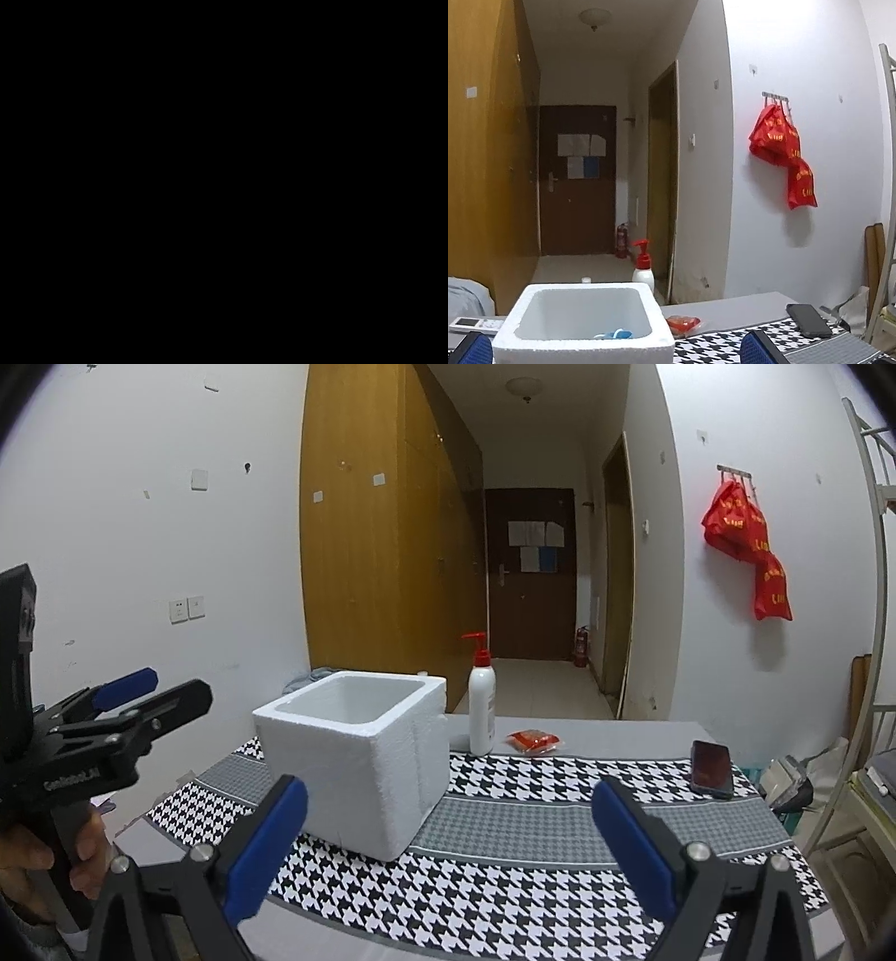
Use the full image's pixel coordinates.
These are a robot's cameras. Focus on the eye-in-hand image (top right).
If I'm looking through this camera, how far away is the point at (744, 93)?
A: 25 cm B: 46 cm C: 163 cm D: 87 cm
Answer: C
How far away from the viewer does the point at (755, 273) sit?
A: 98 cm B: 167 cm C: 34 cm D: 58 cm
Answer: B
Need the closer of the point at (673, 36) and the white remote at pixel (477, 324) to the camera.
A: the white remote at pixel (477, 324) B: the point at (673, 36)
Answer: A
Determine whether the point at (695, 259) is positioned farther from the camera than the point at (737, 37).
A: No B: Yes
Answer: B
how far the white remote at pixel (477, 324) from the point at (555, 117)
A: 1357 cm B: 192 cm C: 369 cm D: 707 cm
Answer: C
